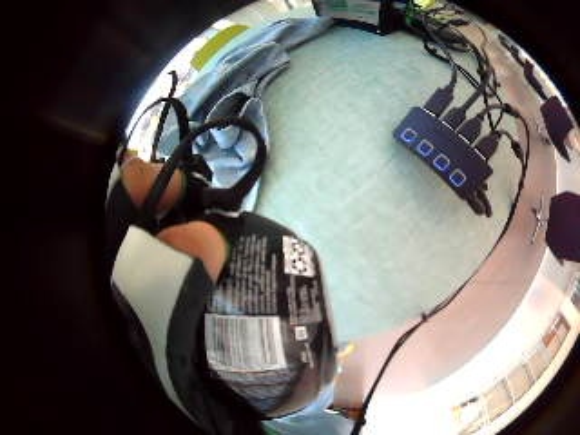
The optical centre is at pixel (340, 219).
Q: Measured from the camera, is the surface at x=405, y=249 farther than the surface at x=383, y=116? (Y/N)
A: Y.
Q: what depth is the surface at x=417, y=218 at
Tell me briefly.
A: Around 14.2 cm.
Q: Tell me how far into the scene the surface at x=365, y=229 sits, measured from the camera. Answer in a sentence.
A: It's 15.3 cm away.
